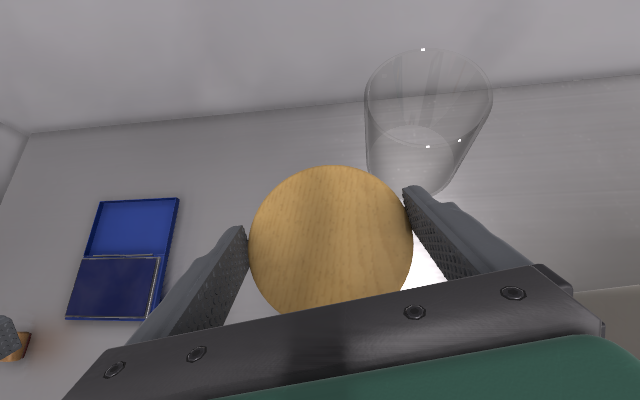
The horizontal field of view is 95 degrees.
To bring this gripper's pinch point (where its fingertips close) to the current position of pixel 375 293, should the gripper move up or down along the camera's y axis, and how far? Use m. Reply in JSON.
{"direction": "down", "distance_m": 0.036}

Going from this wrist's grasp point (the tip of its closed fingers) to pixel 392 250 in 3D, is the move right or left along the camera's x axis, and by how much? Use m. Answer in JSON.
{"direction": "right", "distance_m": 0.038}

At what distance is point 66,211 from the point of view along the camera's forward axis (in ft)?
1.32

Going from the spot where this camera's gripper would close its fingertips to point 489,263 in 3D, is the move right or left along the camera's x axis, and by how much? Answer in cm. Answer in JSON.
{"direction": "right", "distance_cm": 4.8}

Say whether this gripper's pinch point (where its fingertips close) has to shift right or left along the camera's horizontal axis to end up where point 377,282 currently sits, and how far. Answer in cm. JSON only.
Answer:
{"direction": "right", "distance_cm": 2.8}

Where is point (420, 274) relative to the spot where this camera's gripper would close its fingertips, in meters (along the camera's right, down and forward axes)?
(0.098, 0.060, 0.115)

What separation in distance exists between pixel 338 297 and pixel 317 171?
79 millimetres

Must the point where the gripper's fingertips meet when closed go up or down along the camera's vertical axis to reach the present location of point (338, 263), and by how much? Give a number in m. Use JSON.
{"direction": "down", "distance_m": 0.021}

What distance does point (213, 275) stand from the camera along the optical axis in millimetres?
135

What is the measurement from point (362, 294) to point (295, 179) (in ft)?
0.27

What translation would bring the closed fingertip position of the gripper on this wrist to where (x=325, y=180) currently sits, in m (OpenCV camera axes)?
(0.001, -0.027, 0.005)

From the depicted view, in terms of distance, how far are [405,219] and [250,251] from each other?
94 mm

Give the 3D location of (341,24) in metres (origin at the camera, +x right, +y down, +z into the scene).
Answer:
(0.021, -0.172, 0.291)

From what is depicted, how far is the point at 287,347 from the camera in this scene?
0.209 feet

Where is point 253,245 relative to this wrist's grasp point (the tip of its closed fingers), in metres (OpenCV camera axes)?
(-0.044, 0.013, -0.003)

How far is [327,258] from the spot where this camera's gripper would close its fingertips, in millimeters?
23

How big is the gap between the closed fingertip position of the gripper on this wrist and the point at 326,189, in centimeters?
2.2

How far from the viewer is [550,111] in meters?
0.34

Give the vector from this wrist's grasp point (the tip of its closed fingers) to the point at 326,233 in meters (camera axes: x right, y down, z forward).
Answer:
(0.001, 0.005, -0.008)

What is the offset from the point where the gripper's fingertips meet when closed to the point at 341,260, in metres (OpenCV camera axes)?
(0.009, 0.020, -0.015)
